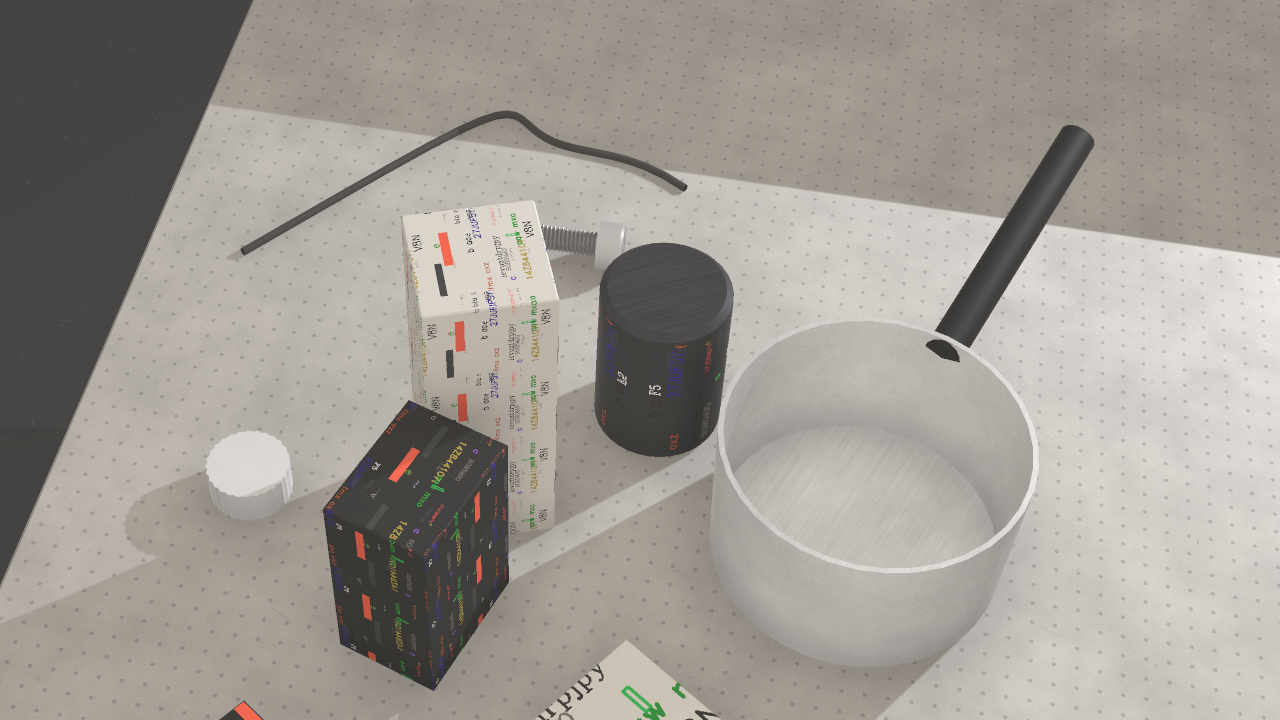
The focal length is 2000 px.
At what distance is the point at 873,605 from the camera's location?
1.024 m

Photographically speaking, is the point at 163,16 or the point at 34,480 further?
the point at 163,16

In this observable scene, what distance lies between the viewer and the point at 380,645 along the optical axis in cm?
104.5

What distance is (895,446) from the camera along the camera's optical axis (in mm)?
1166

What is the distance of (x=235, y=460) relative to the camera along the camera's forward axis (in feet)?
3.658

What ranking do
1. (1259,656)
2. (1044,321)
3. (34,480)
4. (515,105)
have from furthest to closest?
1. (34,480)
2. (515,105)
3. (1044,321)
4. (1259,656)

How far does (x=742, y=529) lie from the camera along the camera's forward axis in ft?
3.415

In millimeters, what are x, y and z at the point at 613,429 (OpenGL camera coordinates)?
(-15, -40, -1151)

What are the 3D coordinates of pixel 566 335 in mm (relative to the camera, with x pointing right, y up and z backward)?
(-45, 15, -1214)

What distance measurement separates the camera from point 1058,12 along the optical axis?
4.689ft

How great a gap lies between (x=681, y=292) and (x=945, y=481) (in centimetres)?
19.6

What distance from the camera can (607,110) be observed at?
134.2 centimetres

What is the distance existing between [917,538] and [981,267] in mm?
157

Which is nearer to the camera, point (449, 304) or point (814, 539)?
point (449, 304)

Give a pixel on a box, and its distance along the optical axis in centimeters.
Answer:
[419, 543], 96.1 centimeters

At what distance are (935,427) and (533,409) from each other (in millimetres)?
253

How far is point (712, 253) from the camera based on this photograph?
1.263 meters

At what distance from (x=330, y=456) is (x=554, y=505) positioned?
139 millimetres
